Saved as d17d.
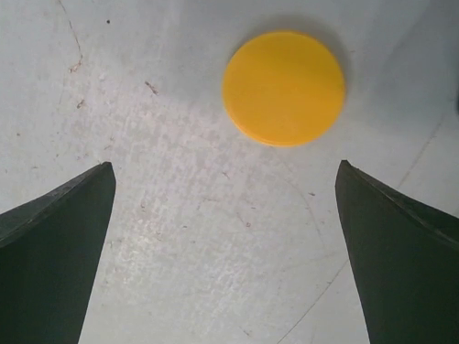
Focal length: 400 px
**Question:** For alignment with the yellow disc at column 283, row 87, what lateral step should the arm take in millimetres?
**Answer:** right 25

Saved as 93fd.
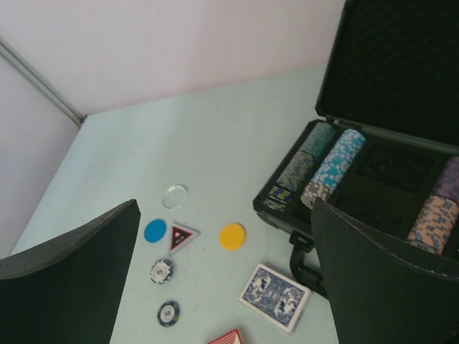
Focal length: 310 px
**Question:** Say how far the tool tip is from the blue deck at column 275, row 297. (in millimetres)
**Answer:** 351

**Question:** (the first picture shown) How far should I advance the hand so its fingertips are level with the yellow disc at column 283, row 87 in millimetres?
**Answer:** 34

